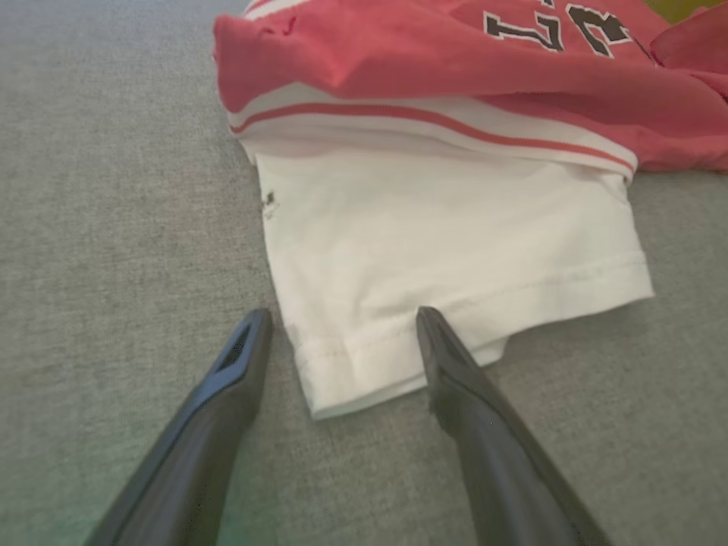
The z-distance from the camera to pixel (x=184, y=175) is 122 millimetres.
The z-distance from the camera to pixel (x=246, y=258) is 109 millimetres.
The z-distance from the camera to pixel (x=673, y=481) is 100 millimetres.
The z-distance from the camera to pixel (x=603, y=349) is 117 millimetres.
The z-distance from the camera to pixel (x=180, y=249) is 106 millimetres.
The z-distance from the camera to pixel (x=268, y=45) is 105 millimetres.
